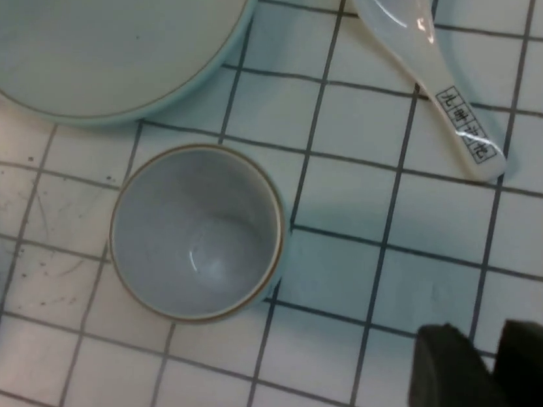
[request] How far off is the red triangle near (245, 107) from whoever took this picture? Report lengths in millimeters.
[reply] I can't tell, because I don't see any red triangle.
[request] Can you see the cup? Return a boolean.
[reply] True
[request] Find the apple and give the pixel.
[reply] I can't spot any apple.
